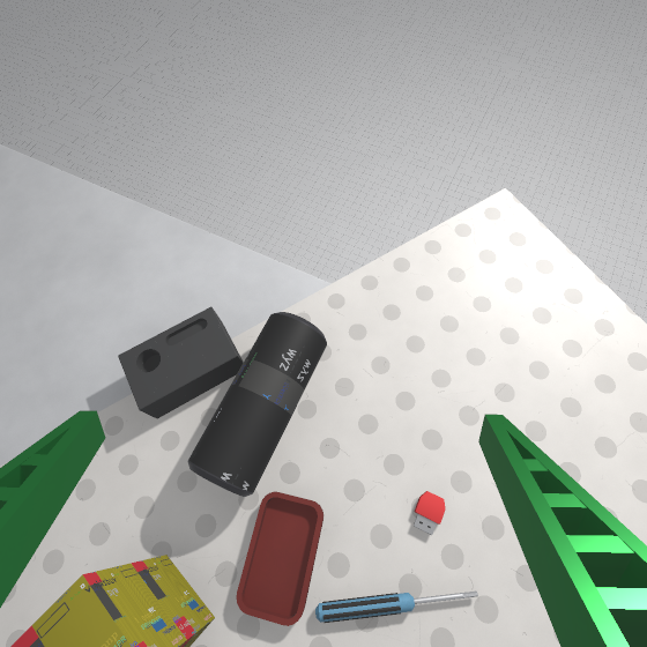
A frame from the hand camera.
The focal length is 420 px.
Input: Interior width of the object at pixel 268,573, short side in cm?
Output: 3.9
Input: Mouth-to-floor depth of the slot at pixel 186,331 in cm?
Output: 0.5
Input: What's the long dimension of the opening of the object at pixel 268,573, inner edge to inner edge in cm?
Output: 7.1
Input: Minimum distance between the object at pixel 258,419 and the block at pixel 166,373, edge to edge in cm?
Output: 0.6
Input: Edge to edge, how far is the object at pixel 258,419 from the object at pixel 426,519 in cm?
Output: 11.2
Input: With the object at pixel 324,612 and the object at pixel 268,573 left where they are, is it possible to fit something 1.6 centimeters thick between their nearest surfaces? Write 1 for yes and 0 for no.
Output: 0
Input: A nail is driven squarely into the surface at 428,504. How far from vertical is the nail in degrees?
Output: 2
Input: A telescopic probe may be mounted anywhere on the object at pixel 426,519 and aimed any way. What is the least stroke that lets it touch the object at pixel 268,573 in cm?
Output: 6.6
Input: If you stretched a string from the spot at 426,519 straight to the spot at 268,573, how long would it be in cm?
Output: 11.9
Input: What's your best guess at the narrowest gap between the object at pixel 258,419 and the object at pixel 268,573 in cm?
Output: 0.9
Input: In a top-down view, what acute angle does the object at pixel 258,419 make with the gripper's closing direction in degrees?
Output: 65
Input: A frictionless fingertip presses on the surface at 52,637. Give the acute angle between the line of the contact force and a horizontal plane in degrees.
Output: 90
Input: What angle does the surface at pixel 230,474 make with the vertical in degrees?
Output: 63
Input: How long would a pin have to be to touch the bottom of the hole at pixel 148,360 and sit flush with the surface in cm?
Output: 1.4
